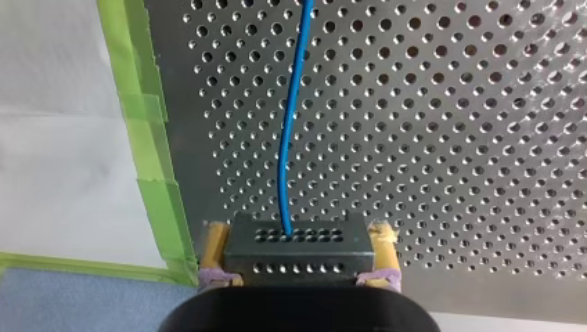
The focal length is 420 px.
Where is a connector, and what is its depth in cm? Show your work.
Location: (296, 262)
Opposite edges: (224, 249), (370, 248)
Span in the image = √((370 - 224)² + (249 - 248)²) = 146 px
Physical span ≈ 3.9 cm
Distance from the camera = focal length × physical span / span in the image = 420 × 3.9 / 146 = 11.2 cm
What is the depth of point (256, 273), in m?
0.11
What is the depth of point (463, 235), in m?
0.39
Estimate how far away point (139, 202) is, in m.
0.44
